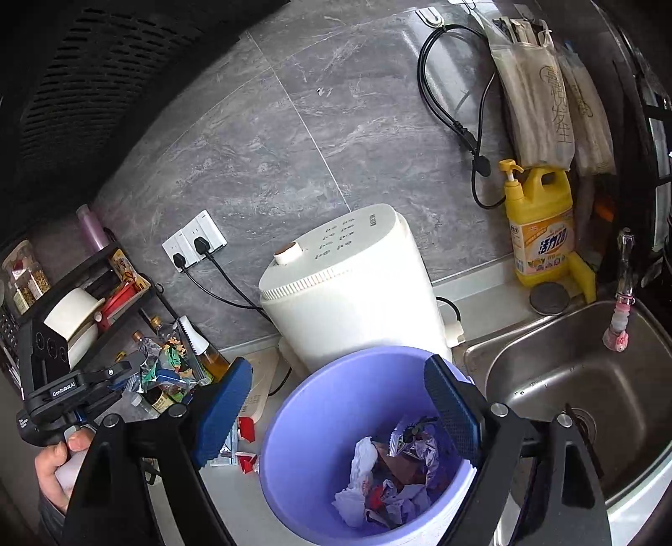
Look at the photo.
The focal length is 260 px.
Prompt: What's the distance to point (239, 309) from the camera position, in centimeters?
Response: It's 60.0 cm away.

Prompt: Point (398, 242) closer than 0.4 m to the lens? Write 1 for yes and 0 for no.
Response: 1

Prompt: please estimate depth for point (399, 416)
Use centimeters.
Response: Approximately 28.7 cm.

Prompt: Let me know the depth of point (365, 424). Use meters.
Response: Around 0.293 m.

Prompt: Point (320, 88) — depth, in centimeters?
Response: That's 33.5 cm.

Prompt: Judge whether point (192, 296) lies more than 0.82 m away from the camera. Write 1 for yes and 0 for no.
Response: 0

